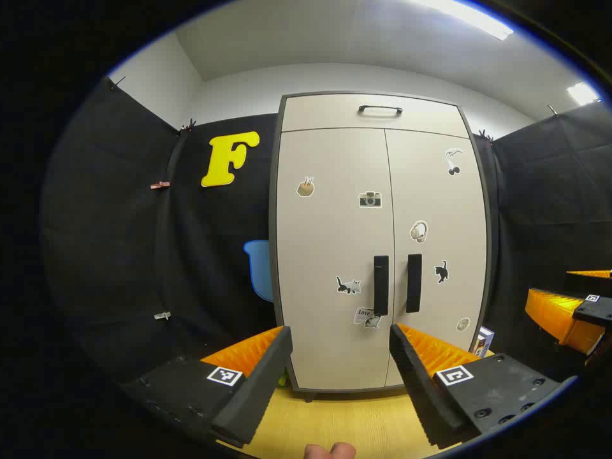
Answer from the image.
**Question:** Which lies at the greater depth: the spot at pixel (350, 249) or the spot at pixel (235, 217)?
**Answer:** That would be the spot at pixel (235, 217).

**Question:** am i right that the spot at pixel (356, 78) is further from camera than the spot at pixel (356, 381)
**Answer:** yes

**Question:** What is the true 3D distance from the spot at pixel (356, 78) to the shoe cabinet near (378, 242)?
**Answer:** Around 1368 mm.

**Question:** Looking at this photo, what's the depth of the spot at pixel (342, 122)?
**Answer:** Estimated at 440 mm.

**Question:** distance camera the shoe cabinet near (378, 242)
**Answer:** Maybe 412 mm.

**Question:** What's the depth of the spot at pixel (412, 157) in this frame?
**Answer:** I'd say 407 mm.

